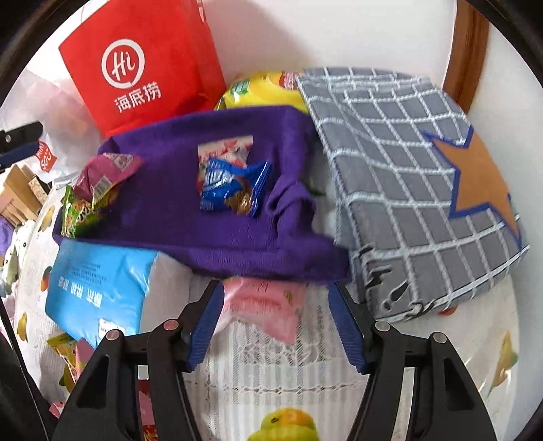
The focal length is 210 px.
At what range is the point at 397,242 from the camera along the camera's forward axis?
0.415 feet

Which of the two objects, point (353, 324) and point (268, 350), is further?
point (268, 350)

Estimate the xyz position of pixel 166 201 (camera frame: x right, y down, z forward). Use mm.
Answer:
(-122, -33, 210)

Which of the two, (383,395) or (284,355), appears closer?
(383,395)

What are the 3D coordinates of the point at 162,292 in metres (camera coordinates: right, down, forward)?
(-0.075, 0.041, 0.121)

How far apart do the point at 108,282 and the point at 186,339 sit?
91 millimetres

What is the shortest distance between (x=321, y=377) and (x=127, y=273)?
15.1 cm

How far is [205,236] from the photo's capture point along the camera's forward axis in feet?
0.599

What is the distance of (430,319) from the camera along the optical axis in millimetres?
129

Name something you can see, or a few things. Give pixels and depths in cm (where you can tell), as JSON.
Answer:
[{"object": "blue packet", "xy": [231, 187], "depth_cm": 17.7}, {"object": "grey checked pouch", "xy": [417, 176], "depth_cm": 17.3}, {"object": "green packet", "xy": [80, 210]}, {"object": "blue pack", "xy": [98, 282], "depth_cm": 10.5}, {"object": "cloth", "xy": [204, 217], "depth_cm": 19.3}, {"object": "pale pink packet", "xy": [265, 302], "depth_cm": 12.6}]

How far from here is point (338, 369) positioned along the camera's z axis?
123 millimetres

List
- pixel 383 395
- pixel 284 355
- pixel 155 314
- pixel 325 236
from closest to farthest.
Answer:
pixel 383 395
pixel 155 314
pixel 284 355
pixel 325 236

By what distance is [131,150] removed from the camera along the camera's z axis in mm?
273

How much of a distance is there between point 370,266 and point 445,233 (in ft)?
0.319

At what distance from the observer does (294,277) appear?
0.497ft

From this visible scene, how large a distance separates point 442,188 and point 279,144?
188mm

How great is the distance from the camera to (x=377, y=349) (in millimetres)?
61

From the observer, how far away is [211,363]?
13.2 centimetres
